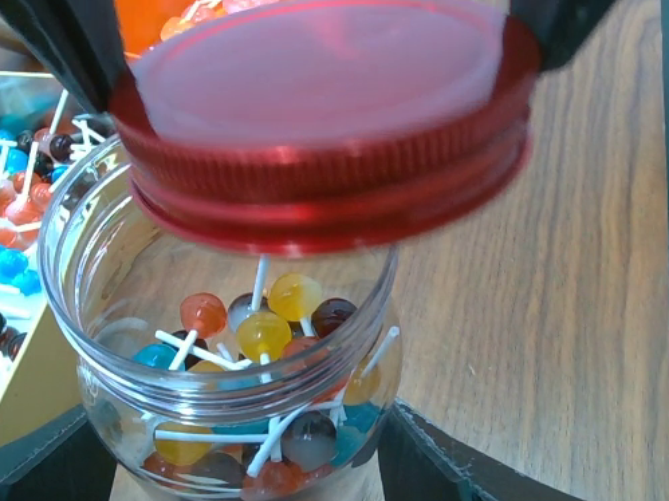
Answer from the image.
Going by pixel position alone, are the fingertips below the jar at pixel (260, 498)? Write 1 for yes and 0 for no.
0
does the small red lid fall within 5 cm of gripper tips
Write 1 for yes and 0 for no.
0
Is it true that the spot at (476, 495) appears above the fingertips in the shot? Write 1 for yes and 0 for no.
0
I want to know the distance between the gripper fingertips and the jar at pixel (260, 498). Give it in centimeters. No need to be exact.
5 cm
